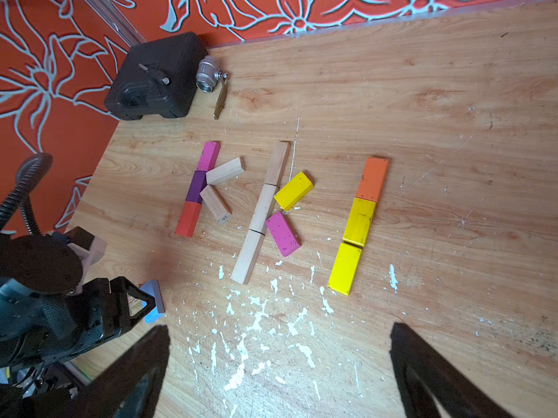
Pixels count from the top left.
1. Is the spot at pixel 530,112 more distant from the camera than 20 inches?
no
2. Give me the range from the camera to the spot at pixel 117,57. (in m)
I'd estimate 0.659 metres.
